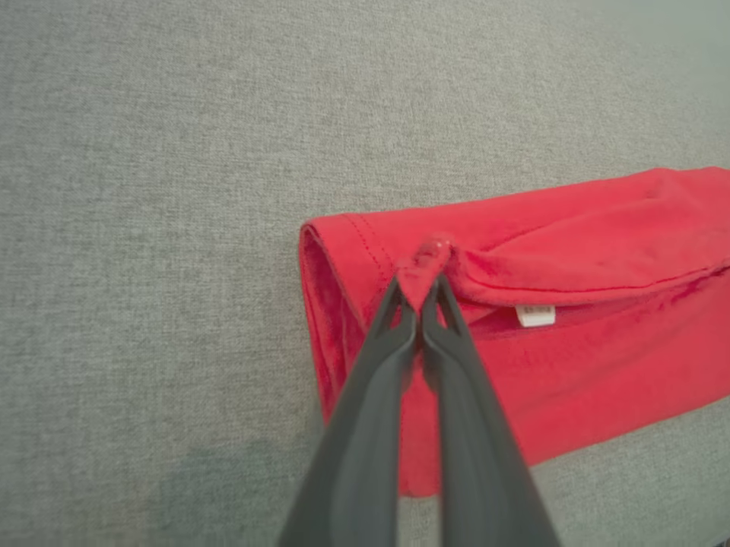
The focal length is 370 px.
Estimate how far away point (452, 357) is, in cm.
7.5
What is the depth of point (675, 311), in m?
0.21
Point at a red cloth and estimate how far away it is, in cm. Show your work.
Pixel: (631, 249)
Edges: (578, 184), (631, 429)
Size in pixels = sqrt((631 - 578)**2 + (429 - 184)**2) = 251 px
True size ~ 13.1 cm
Depth = focal length * true size / size in pixels = 370 * 13.1 / 251 = 19.3 cm
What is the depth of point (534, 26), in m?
0.27
